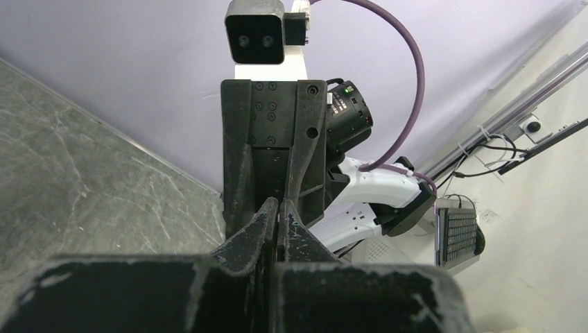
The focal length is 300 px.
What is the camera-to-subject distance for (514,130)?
2.193ft

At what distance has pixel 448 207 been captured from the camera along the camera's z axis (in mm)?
729

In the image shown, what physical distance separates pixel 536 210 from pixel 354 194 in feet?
3.446

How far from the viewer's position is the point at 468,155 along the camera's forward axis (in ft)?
2.330

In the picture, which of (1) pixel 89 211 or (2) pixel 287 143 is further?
(1) pixel 89 211

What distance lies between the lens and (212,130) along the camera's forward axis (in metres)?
0.760

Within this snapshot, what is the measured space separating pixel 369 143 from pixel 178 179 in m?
0.498

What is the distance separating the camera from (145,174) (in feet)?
2.276

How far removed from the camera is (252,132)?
21.4 cm

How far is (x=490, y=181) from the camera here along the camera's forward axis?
100.3 cm

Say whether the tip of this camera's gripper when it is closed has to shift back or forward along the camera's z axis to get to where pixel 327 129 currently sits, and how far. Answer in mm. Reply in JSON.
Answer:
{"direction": "forward", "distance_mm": 147}

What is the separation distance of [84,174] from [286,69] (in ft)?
1.821

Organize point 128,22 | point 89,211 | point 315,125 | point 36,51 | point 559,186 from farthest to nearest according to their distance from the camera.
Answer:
point 559,186 → point 36,51 → point 128,22 → point 89,211 → point 315,125

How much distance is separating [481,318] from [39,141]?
6.187 feet

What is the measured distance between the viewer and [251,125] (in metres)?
0.212

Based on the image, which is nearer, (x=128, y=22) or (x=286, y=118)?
(x=286, y=118)

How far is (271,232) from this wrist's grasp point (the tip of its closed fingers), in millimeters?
50

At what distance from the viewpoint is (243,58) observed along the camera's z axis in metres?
0.235

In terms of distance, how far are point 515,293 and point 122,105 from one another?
176.1 cm

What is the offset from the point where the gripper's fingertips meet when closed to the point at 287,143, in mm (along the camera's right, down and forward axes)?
(2, -35, 67)

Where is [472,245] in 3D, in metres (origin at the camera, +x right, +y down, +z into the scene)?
(0.529, 0.229, 0.876)

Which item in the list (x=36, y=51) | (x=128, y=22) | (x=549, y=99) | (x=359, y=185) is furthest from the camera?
(x=549, y=99)

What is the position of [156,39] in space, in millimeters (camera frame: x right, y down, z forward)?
(-301, -283, 654)

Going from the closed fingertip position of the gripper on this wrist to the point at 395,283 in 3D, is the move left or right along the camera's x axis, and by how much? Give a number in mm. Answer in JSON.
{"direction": "right", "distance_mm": 17}

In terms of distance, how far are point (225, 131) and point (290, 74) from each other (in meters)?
0.071

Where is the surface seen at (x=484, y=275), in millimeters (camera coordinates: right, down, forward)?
(838, 471, 1299)

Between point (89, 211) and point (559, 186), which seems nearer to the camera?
point (89, 211)
